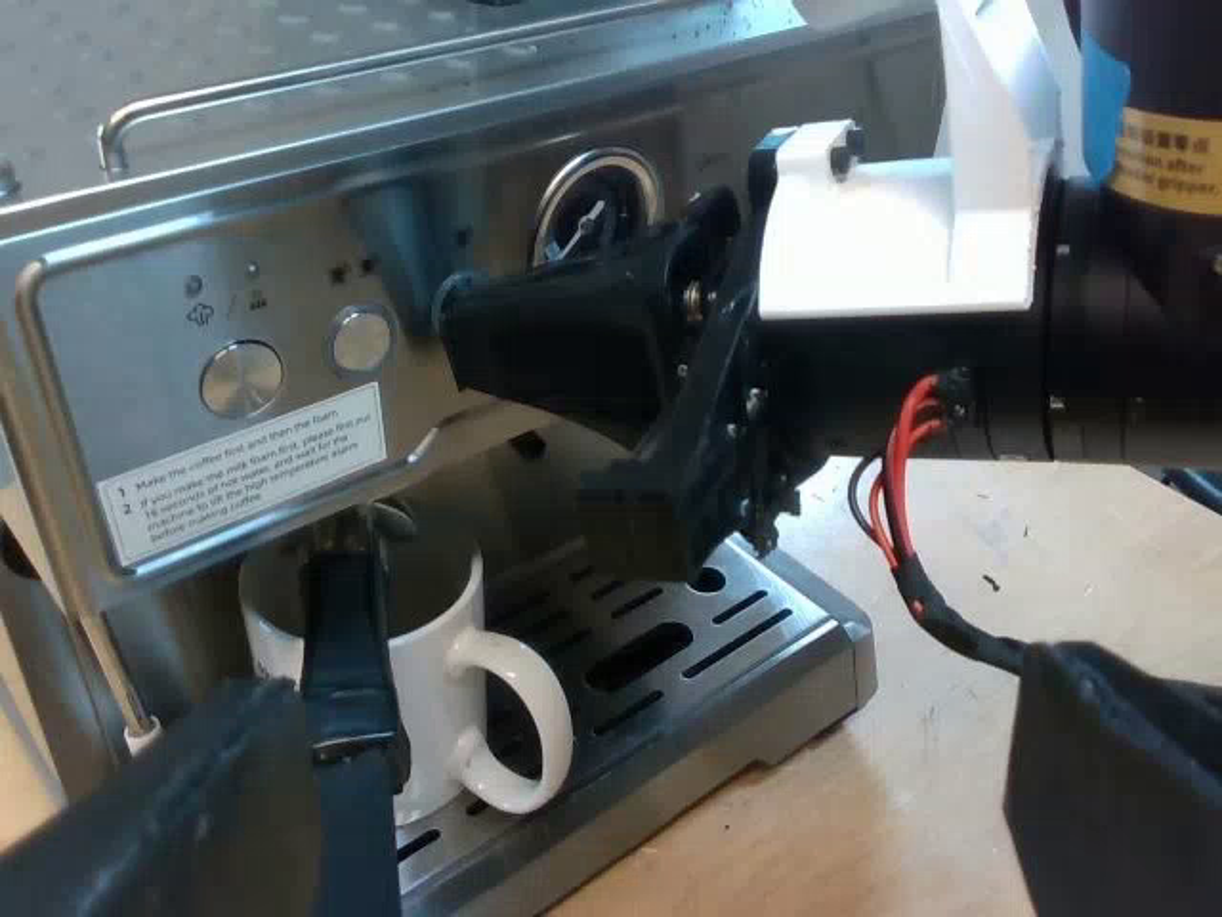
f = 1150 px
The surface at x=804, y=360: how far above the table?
The surface at x=804, y=360 is 30.2 cm above the table.
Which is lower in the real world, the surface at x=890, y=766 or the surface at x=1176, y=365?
Of the surface at x=890, y=766 and the surface at x=1176, y=365, the surface at x=890, y=766 is lower.
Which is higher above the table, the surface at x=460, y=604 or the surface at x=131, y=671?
Of the surface at x=460, y=604 and the surface at x=131, y=671, the surface at x=460, y=604 is higher.
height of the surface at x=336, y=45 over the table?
Measured up from the table, the surface at x=336, y=45 is at 32.1 cm.
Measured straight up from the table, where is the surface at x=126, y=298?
The surface at x=126, y=298 is 29.9 cm above the table.
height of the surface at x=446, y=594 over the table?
Measured up from the table, the surface at x=446, y=594 is at 14.8 cm.
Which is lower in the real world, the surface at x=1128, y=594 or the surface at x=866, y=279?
The one that's lower is the surface at x=1128, y=594.
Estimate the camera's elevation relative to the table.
The lens's height over the table is 41.9 cm.
